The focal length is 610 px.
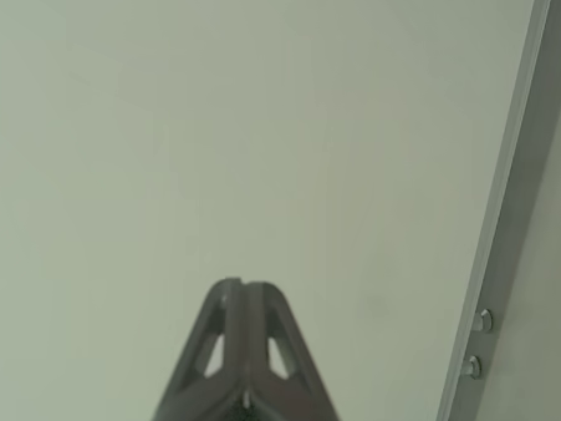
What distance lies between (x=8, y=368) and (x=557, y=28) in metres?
0.80

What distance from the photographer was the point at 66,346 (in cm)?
79.5

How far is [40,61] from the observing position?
649 millimetres

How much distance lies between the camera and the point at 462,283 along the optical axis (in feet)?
2.72

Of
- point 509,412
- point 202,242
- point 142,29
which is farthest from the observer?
point 509,412

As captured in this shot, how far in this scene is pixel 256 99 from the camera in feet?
2.28

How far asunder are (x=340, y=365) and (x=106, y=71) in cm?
50.4

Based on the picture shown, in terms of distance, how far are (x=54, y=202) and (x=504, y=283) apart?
0.62 m

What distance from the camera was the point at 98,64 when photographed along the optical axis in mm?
660

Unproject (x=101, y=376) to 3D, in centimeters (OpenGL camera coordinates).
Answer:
(-24.7, -23.2, -82.0)

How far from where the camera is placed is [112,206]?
2.378 ft

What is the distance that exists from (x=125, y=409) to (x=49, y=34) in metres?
0.52

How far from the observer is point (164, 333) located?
0.81 meters

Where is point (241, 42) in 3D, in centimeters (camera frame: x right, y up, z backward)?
(-4.1, 18.0, -67.1)

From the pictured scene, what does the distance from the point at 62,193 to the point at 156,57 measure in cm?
19.7

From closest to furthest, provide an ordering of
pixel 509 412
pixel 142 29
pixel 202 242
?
pixel 142 29 → pixel 202 242 → pixel 509 412

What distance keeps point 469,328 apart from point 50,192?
583 mm

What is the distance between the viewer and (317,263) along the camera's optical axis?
31.11 inches

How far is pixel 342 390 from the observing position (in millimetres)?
881

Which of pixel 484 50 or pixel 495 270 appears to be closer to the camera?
pixel 484 50

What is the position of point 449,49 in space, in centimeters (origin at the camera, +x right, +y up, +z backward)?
(18.6, 17.6, -70.1)

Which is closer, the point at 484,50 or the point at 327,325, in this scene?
the point at 484,50
